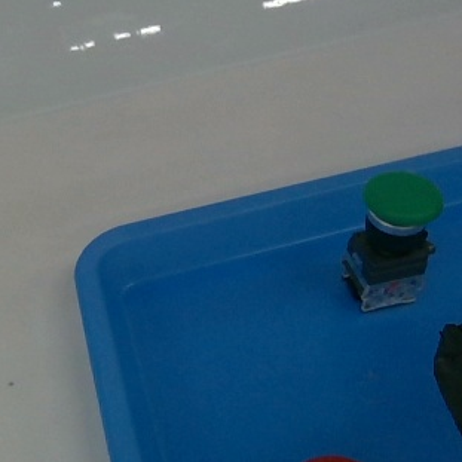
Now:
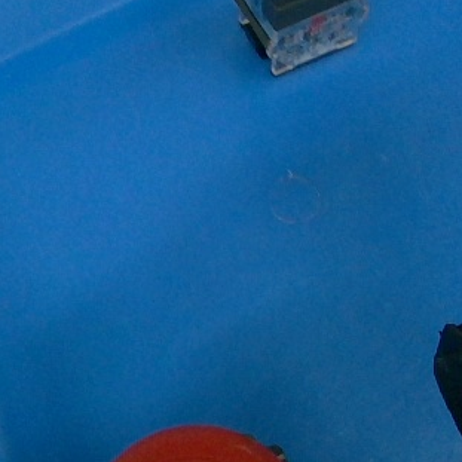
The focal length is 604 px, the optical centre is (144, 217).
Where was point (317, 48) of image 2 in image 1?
[391, 300]
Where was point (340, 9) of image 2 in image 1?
[407, 280]
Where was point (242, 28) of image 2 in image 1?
[344, 280]
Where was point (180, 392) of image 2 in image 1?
out of view
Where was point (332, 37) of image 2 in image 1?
[400, 295]
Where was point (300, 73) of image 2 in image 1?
[379, 313]
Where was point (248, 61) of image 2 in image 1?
[347, 300]
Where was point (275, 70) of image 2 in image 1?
[364, 308]
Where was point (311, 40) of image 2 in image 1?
[388, 295]
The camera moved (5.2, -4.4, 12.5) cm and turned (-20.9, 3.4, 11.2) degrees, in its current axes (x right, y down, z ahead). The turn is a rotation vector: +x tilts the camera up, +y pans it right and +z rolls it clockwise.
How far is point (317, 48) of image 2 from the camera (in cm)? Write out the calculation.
Match in image 1: (391, 300)
Lens distortion: small
With the camera's turn undone = (391, 300) rotated by (20.9, -3.4, -11.2) degrees = (347, 31)
Disparity in x = 347 − 317 = 30 px
Pixels from centre = 347 − 144 = 203 px
Depth = (focal length × move right − pixels from centre × move ahead) / disparity = (604 × 5.2 − 203 × 12.5) / 30 = (3140.8 − 2537.5) / 30 = 603.3 / 30 = 20.1 cm
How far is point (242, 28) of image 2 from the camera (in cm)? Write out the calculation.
Match in image 1: (344, 280)
Lens distortion: small
With the camera's turn undone = (344, 280) rotated by (20.9, -3.4, -11.2) degrees = (299, 20)
Disparity in x = 299 − 242 = 57 px
Pixels from centre = 299 − 144 = 155 px
Depth = (focal length × move right − pixels from centre × move ahead) / disparity = (604 × 5.2 − 155 × 12.5) / 57 = (3140.8 − 1937.5) / 57 = 1203.3 / 57 = 21.1 cm
